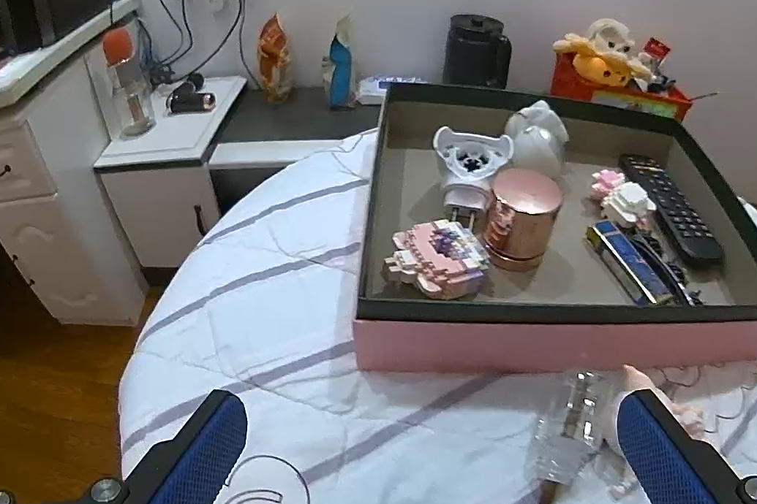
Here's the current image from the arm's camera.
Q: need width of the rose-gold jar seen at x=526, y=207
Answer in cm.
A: 4.1 cm
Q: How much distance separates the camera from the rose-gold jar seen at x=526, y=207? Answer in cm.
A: 26.3 cm
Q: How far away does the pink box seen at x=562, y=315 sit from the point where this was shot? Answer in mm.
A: 215 mm
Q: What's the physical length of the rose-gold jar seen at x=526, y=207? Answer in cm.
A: 6.5 cm
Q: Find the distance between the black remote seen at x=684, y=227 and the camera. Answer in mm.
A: 319 mm
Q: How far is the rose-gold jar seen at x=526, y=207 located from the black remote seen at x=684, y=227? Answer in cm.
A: 15.7 cm
